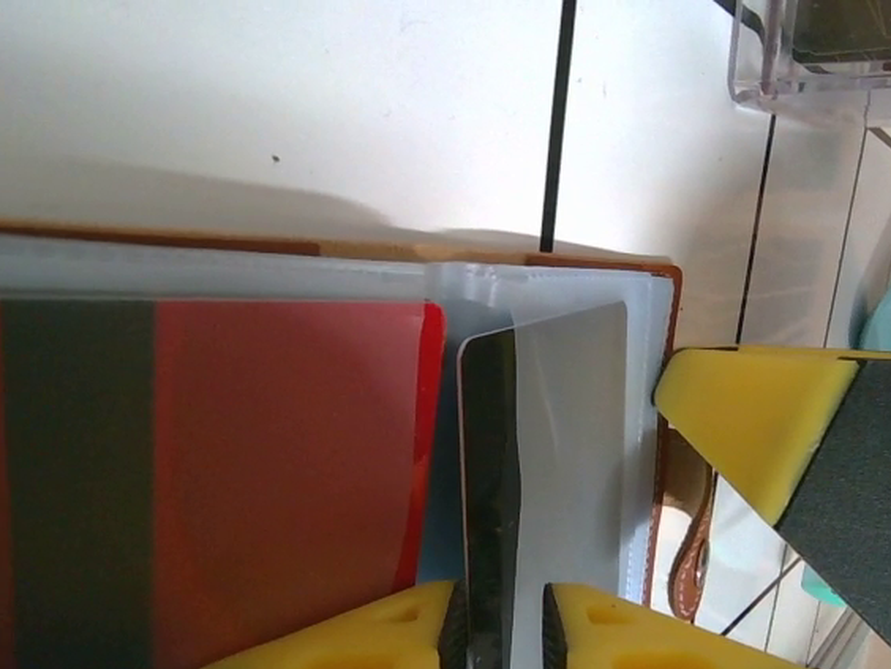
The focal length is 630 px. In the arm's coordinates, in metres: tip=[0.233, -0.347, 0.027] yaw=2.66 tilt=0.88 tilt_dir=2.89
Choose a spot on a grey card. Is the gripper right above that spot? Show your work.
Grey card: at (569, 427)
Going straight down, the gripper lands at: (452, 583)
Offset right in the picture ≈ 0.037 m
Offset up in the picture ≈ 0.016 m
Picture right, in the arm's axes = (cos(yaw), sin(yaw)) = (cos(2.66), sin(2.66)) = (-0.886, 0.463)
Picture up, in the arm's axes = (-sin(yaw), cos(yaw)) = (-0.463, -0.886)
Move = offset right · picture right + offset up · picture up = 0.037 · (-0.886, 0.463) + 0.016 · (-0.463, -0.886) = (-0.040, 0.003) m
New position = tip + move = (0.233, -0.347) + (-0.040, 0.003) = (0.193, -0.344) m
Distance to move = √((-0.040)² + 0.003²) = 0.040 m
Lined up (within 0.02 m)? 0.040 ≥ 0.02, so no
